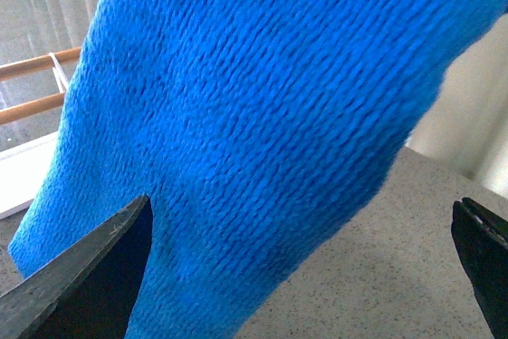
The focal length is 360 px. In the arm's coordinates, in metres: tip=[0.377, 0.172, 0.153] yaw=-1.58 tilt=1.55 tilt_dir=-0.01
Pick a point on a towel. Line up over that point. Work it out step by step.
Towel: at (276, 85)
Where the gripper would land: (295, 206)
Offset right in the image ≈ -0.008 m
Offset up in the image ≈ 0.003 m
Image right, in the arm's axes = (cos(yaw), sin(yaw)) = (cos(-1.58), sin(-1.58)) = (-0.009, -1.000)
Image up, in the arm's axes = (-sin(yaw), cos(yaw)) = (1.000, -0.009)
Move = offset right × image right + offset up × image up = -0.008 × (-0.009, -1.000) + 0.003 × (1.000, -0.009) = (0.003, 0.008) m
Goal = tip + move = (0.377, 0.172) + (0.003, 0.008) = (0.380, 0.180) m
Distance to move = √(0.003² + 0.008²) = 0.009 m
Already lined up (within 0.02 m)? 0.009 < 0.02, so yes
